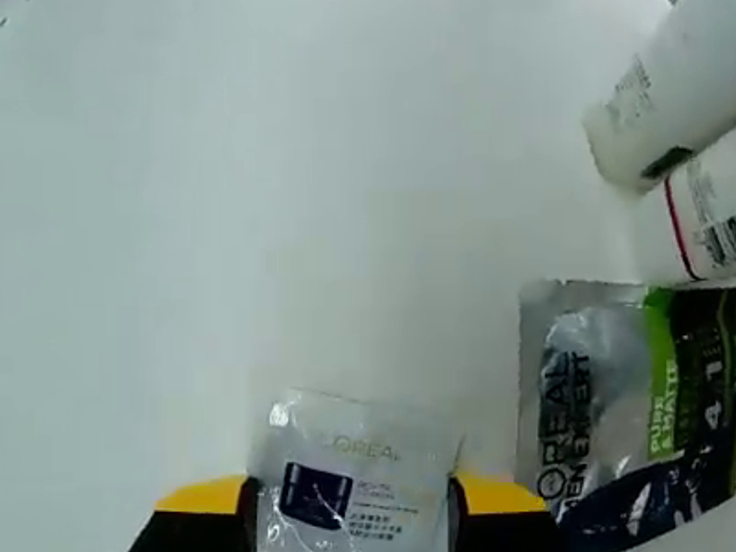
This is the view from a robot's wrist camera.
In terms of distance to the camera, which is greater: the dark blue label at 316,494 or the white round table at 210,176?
the white round table
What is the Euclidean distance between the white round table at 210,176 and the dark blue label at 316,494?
122 mm
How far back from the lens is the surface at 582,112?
155 mm
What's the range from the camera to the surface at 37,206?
132 mm
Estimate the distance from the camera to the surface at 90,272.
127 mm
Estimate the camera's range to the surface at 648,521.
111 mm
